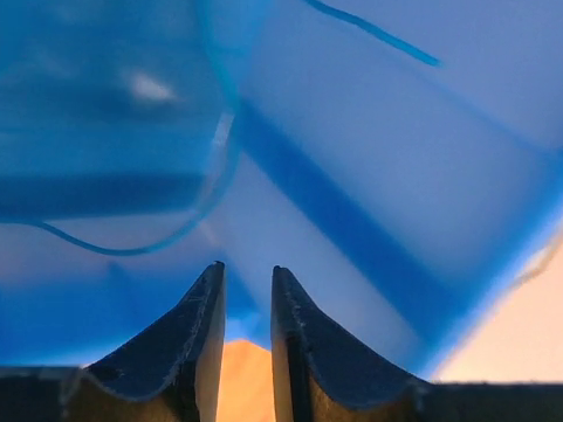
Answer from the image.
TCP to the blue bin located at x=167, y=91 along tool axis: 5.9 centimetres.
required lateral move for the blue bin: Left.
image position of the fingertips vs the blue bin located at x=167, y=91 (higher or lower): Lower.
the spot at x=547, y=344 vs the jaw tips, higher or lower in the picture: Lower.
